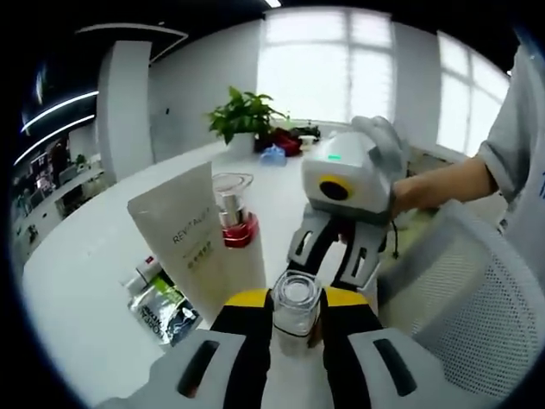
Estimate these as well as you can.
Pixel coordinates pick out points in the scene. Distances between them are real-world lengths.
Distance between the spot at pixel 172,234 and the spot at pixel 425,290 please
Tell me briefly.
approx 26.1cm
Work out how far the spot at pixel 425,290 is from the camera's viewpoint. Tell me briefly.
Looks like 14.6cm.
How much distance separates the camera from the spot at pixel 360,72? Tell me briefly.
It's 151.7cm away.
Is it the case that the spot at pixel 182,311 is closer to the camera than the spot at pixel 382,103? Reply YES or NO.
YES
